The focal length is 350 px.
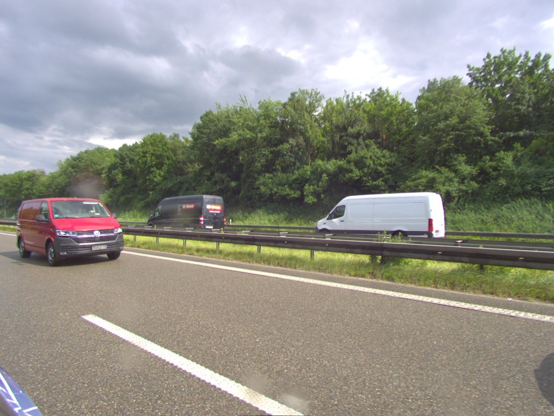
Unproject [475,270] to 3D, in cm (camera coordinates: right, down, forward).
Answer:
(381, 116, 665)

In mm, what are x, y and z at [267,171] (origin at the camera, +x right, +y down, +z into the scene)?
(-1336, -5123, 49771)

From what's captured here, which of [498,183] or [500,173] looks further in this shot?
[500,173]

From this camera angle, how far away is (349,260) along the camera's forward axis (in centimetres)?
885

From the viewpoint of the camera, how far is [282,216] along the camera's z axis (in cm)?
4274

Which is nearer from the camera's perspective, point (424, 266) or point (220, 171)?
point (424, 266)

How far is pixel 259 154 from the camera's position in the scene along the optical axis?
159 feet

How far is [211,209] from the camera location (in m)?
20.0

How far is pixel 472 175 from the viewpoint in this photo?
106 ft

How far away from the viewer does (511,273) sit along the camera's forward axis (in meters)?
6.42

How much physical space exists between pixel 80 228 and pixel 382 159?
31.4 meters

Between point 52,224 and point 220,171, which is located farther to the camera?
point 220,171

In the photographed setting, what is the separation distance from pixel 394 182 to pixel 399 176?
0.75 metres

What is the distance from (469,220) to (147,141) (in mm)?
72022

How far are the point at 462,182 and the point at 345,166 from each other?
462 inches

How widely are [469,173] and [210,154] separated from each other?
135 feet

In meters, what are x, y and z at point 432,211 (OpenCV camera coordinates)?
(7.14, 0.17, 15.83)

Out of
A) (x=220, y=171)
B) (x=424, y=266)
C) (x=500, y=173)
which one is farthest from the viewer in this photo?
(x=220, y=171)

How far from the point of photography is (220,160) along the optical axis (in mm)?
53907

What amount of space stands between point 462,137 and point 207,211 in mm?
32973

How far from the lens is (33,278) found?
814cm

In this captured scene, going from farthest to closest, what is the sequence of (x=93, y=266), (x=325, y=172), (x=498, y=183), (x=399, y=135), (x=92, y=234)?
(x=399, y=135) → (x=325, y=172) → (x=498, y=183) → (x=92, y=234) → (x=93, y=266)

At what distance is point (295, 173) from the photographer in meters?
44.2
